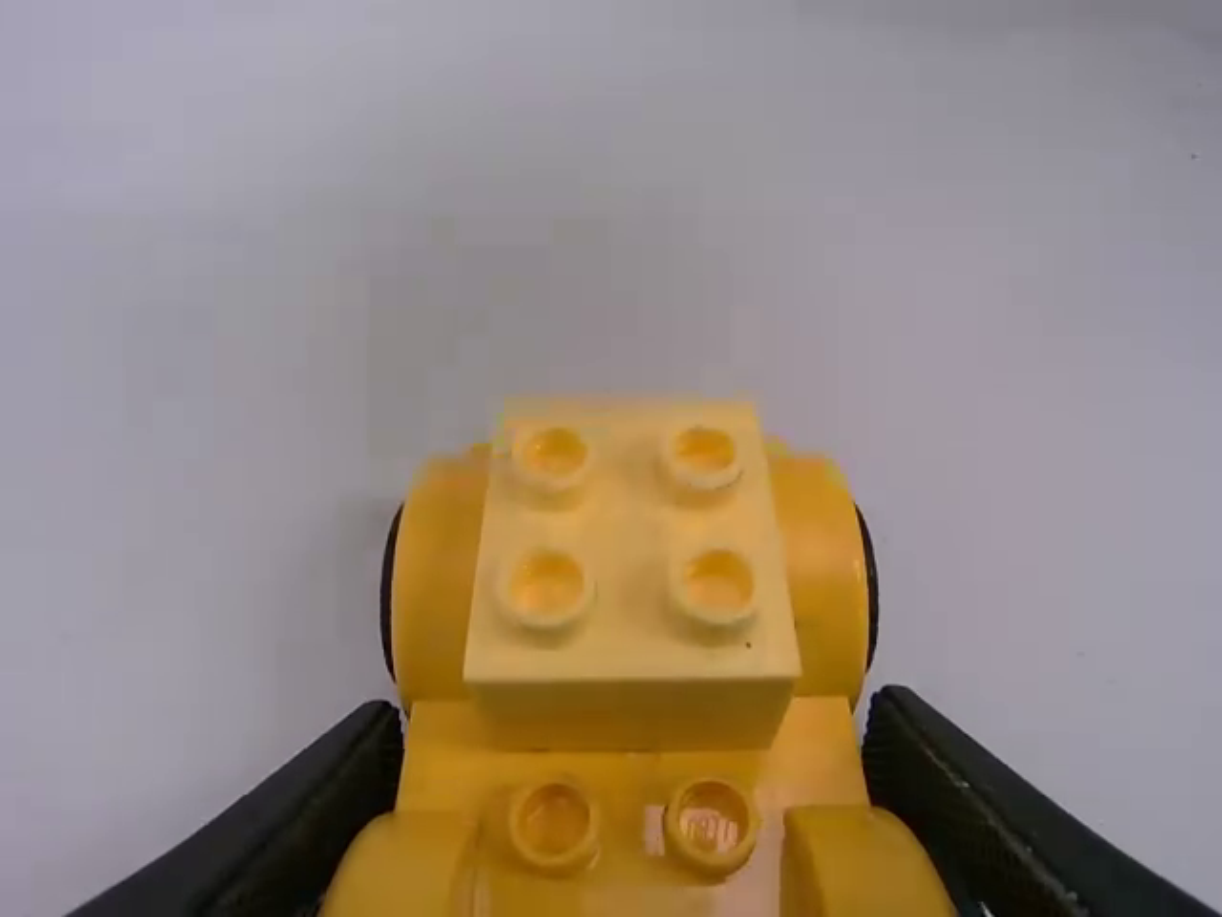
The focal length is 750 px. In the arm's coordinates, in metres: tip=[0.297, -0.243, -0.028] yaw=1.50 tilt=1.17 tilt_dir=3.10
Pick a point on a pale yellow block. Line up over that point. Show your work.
Pale yellow block: at (631, 505)
Where the gripper would land: (631, 736)
Gap right in the image ≈ 0.002 m
Gap up in the image ≈ 0.015 m
Image right, in the arm's axes = (cos(yaw), sin(yaw)) = (cos(1.50), sin(1.50)) = (0.071, 0.997)
Image up, in the arm's axes = (-sin(yaw), cos(yaw)) = (-0.997, 0.071)
Move = gap right · image right + gap up · image up = 0.002 · (0.071, 0.997) + 0.015 · (-0.997, 0.071) = (-0.015, 0.003) m
Target = tip + move = (0.297, -0.243) + (-0.015, 0.003) = (0.282, -0.240) m
Distance to move = √((-0.015)² + 0.003²) = 0.015 m
Lined up before the move (within 0.02 m)? 0.015 < 0.02, so yes
